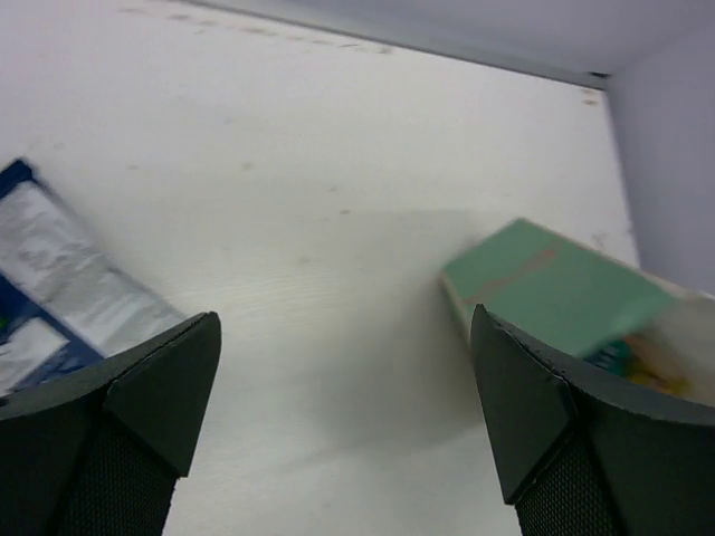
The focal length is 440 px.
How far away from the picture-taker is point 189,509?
0.345 m

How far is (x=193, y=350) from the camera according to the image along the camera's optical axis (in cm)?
12.6

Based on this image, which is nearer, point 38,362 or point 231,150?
point 38,362

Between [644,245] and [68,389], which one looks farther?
[644,245]

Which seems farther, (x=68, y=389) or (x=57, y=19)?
(x=57, y=19)

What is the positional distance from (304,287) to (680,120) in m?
0.685

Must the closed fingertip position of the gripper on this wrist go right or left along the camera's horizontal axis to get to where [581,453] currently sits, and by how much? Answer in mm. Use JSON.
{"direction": "right", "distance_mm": 44}

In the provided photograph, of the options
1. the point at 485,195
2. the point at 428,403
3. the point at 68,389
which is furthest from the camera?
the point at 485,195

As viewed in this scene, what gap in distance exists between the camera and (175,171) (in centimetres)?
37.9

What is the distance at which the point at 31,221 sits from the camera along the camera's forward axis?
0.291 metres

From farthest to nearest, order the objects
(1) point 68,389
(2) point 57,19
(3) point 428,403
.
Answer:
(3) point 428,403
(2) point 57,19
(1) point 68,389

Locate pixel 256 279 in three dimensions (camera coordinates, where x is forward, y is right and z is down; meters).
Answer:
(0.399, -0.099, 0.008)

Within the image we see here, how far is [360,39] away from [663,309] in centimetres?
42.5

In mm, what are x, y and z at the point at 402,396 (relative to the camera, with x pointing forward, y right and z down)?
(455, 40, 131)

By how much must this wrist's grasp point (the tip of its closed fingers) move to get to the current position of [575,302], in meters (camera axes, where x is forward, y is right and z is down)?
(0.139, 0.148, -0.004)

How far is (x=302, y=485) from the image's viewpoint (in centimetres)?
39.1

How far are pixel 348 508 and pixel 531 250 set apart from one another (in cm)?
29.3

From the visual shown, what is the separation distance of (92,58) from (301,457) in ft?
1.275

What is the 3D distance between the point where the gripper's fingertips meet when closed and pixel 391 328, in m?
0.318

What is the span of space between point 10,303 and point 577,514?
0.328 meters

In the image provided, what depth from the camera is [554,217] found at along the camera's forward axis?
62.1cm

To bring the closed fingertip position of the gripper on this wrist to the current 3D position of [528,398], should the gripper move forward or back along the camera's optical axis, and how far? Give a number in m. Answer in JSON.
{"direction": "back", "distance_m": 0.054}

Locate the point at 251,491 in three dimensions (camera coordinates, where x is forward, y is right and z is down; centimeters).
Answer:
(36.9, -9.6, 18.8)

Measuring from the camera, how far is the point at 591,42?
663 millimetres

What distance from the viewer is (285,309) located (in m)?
0.408

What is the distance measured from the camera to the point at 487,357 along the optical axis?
0.414 feet

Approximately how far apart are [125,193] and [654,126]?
2.641ft
